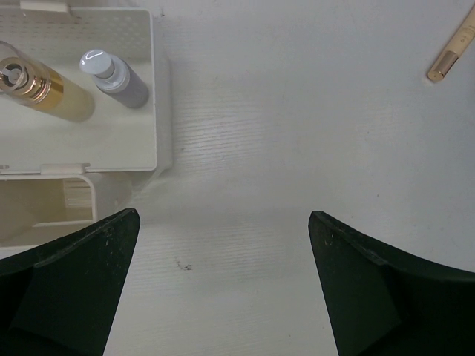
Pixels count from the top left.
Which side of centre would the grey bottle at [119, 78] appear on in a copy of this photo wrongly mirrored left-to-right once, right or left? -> right
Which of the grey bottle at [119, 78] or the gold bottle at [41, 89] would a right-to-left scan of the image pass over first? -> the grey bottle
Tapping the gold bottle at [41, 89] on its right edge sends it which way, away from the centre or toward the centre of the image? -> away from the centre
